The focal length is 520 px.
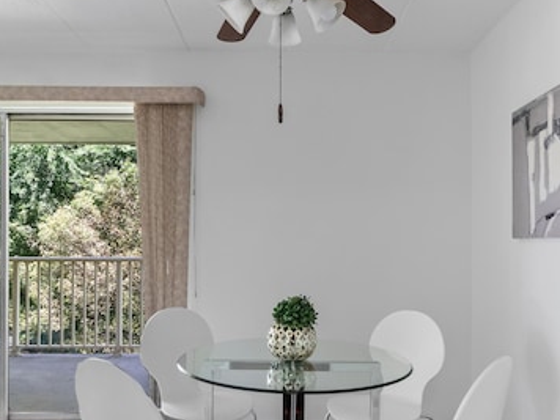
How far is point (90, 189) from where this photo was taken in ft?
15.1

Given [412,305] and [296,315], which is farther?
[412,305]

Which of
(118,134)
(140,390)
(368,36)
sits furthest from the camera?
(118,134)

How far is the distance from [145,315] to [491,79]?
8.71 ft

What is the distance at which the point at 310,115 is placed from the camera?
3617mm

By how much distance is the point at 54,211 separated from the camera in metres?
4.68

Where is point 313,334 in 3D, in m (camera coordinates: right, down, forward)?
(0.14, 0.52, 2.16)

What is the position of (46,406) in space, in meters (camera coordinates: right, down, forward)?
(-1.79, 1.51, 3.99)

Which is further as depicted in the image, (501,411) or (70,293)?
(70,293)

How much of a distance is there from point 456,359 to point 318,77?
2143 millimetres

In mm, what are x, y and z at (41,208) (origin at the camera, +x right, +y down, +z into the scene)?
(-2044, -5, 4565)

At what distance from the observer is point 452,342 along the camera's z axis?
11.5 feet

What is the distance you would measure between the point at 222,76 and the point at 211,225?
40.4 inches

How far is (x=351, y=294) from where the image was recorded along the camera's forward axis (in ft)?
11.6

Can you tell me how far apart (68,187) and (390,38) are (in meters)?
2.91

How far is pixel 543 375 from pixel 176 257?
89.1 inches

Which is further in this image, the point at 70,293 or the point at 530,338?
the point at 70,293

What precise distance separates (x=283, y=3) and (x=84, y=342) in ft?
14.0

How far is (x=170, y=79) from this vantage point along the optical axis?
3669 mm

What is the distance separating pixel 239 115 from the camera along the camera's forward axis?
3.63 meters

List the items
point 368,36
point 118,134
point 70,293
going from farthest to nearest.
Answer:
point 70,293 → point 118,134 → point 368,36

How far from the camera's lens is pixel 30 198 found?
4.41 meters

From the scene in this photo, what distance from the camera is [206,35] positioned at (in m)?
3.40
